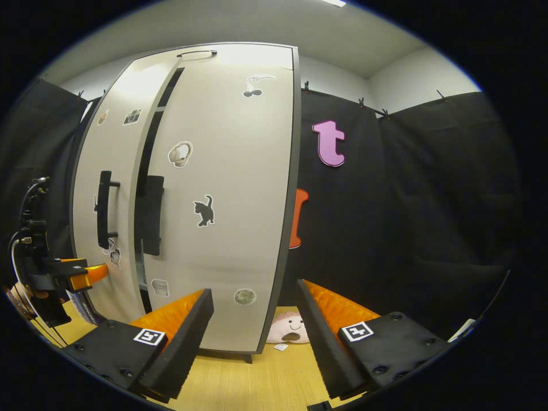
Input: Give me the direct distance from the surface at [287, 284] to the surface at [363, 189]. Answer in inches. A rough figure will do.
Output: Measured point to point, the surface at [287, 284] and the surface at [363, 189] are 25 inches apart.
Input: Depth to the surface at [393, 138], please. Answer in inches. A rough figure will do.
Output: The photo places the surface at [393, 138] at a depth of 31 inches.
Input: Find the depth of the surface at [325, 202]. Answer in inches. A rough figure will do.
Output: The depth of the surface at [325, 202] is 31 inches.
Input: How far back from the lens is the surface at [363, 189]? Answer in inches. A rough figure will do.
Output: In camera coordinates, the surface at [363, 189] has a depth of 32 inches.
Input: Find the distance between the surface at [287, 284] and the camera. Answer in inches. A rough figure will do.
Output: The surface at [287, 284] has a depth from the camera of 31 inches.
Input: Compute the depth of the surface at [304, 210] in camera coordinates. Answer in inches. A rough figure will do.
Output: Looking through the camera, the surface at [304, 210] is about 31 inches away.
